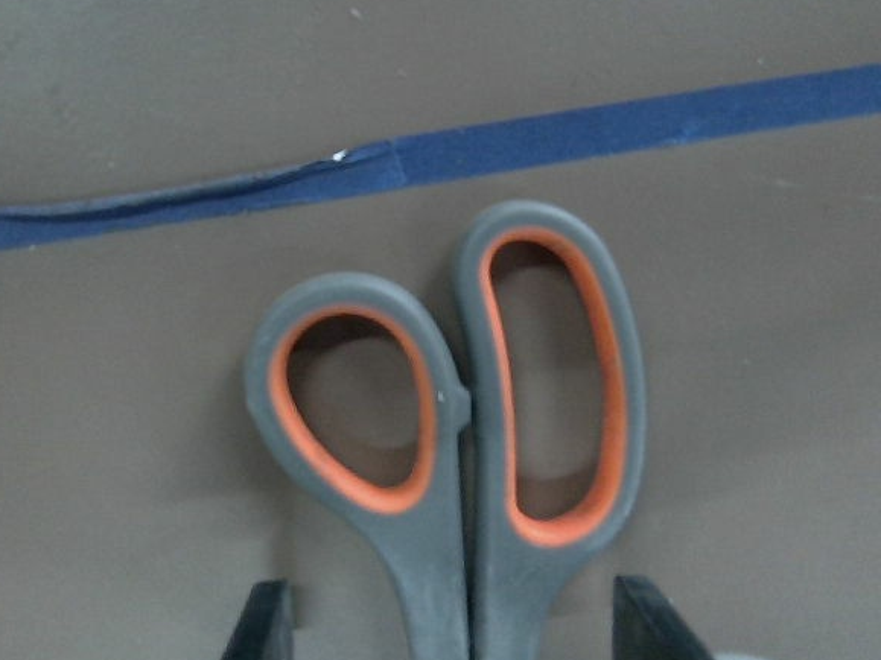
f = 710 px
how far is the scissors at pixel (473, 659) off the gripper centerline, left or right?
Right by 0.4 cm.
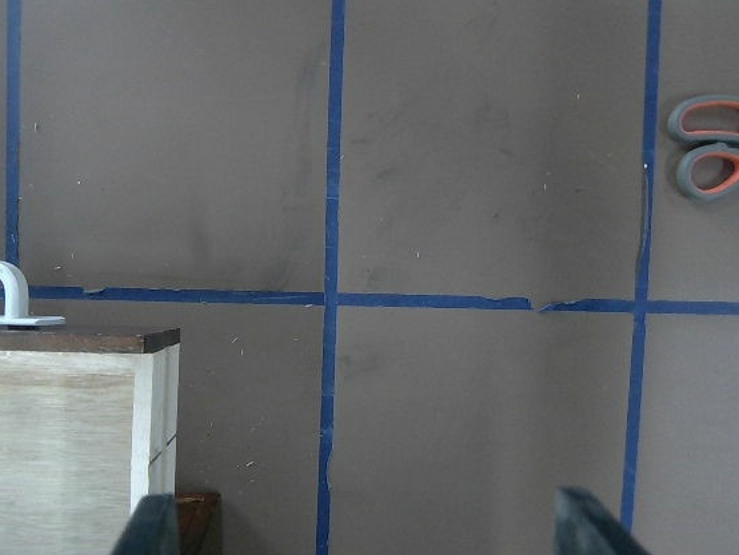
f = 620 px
how far is the scissors at pixel (719, 140) off the gripper centerline, left or right?
A) left by 28.7 cm
B) right by 28.7 cm
B)
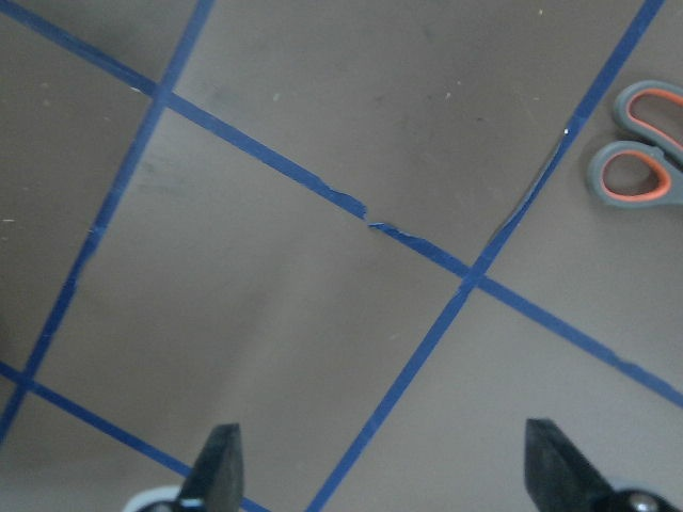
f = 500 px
how far is the scissors at pixel (667, 192) off the gripper centerline, left or right?
A) right by 18.5 cm
B) left by 18.5 cm
A)
